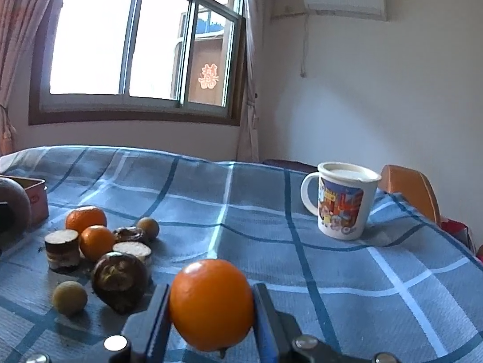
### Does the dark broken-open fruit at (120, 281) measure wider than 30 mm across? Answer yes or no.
Yes.

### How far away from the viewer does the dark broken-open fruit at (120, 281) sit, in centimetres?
17.8 cm.

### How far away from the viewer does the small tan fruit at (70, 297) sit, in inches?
6.6 in.

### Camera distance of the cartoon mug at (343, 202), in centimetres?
33.4 cm.

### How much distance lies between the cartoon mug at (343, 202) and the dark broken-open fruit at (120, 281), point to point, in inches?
11.6 in.

